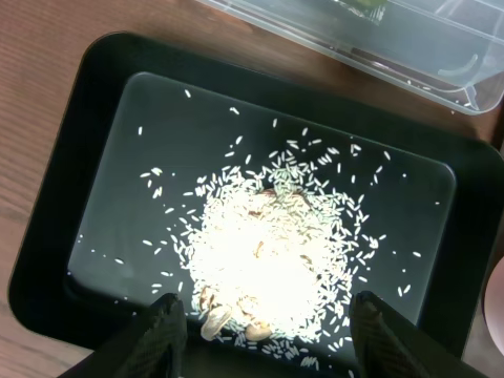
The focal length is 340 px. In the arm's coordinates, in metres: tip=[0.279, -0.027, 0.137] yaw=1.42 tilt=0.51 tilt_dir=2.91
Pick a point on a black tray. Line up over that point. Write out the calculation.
Black tray: at (437, 194)
Spot straight below the gripper: (253, 249)
Gap right in the image ≈ 0.131 m
Gap up in the image ≈ 0.039 m
Image right, in the arm's axes = (cos(yaw), sin(yaw)) = (cos(1.42), sin(1.42)) = (0.150, 0.989)
Image up, in the arm's axes = (-sin(yaw), cos(yaw)) = (-0.989, 0.150)
Move = gap right × image right + gap up × image up = 0.131 × (0.150, 0.989) + 0.039 × (-0.989, 0.150) = (-0.019, 0.135) m
Target = tip + move = (0.279, -0.027) + (-0.019, 0.135) = (0.260, 0.108) m
Distance to move = √((-0.019)² + 0.135²) = 0.136 m
Lined up already (within 0.02 m)? 0.136 ≥ 0.02, so no
